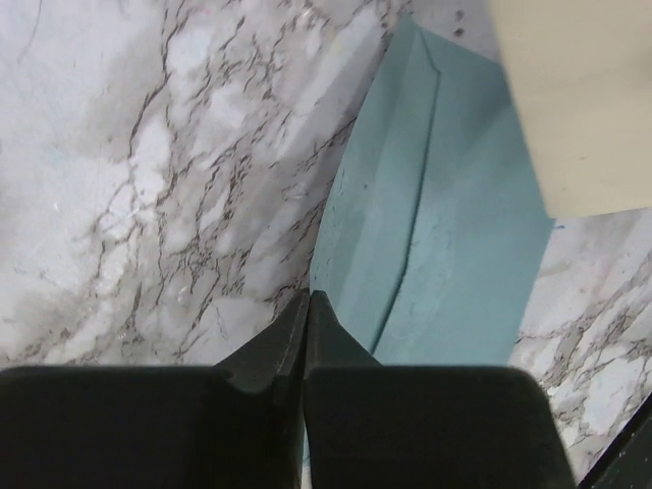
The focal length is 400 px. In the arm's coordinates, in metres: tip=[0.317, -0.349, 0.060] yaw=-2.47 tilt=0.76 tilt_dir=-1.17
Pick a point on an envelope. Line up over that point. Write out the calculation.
Envelope: at (435, 228)
Where the gripper would land: (293, 276)
Error right in the picture ≈ 0.072 m
Error up in the picture ≈ 0.021 m
Picture right, in the arm's axes = (cos(yaw), sin(yaw)) = (cos(-2.47), sin(-2.47)) = (-0.783, -0.622)
Picture up, in the arm's axes = (-sin(yaw), cos(yaw)) = (0.622, -0.783)
Move = error right × picture right + error up × picture up = 0.072 × (-0.783, -0.622) + 0.021 × (0.622, -0.783) = (-0.043, -0.061) m
Target = tip + move = (0.317, -0.349) + (-0.043, -0.061) = (0.274, -0.410) m
Distance to move = √((-0.043)² + (-0.061)²) = 0.075 m
Already lined up (within 0.02 m)? 0.075 ≥ 0.02, so no
